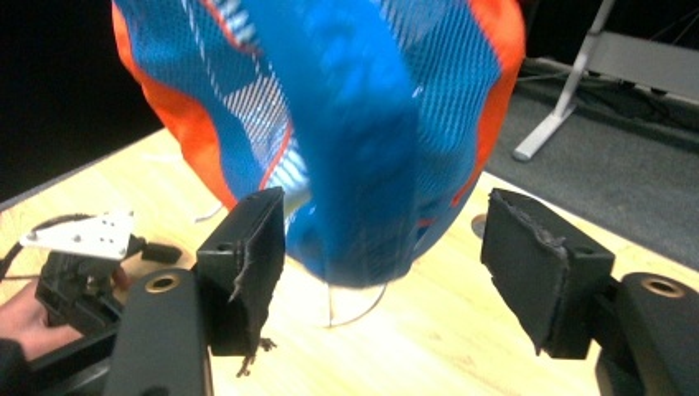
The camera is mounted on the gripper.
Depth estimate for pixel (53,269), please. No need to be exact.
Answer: 0.32 meters
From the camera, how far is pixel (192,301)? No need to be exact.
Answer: 0.06 meters
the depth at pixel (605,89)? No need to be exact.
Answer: 1.76 meters
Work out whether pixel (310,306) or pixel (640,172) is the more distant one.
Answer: pixel (640,172)
